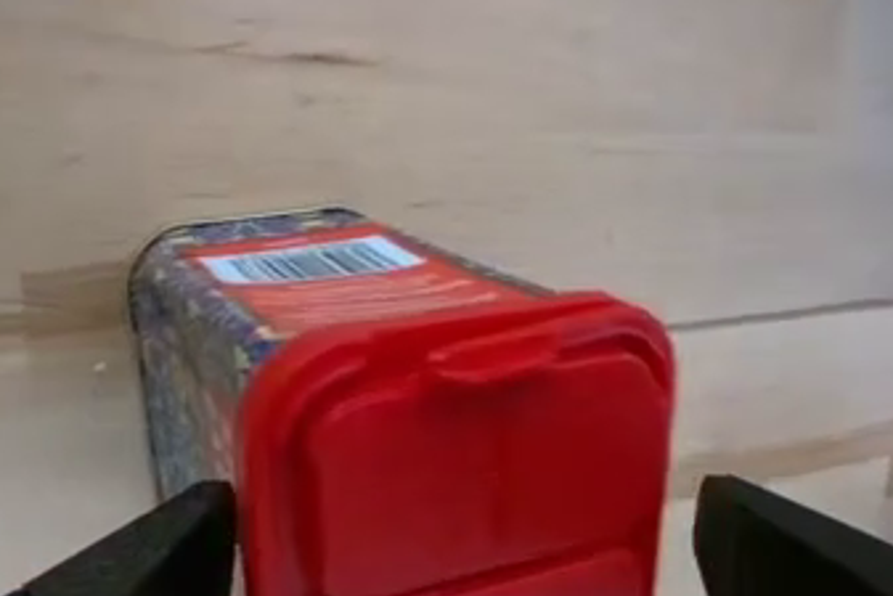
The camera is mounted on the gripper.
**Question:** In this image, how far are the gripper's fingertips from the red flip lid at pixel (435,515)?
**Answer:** 1.2in

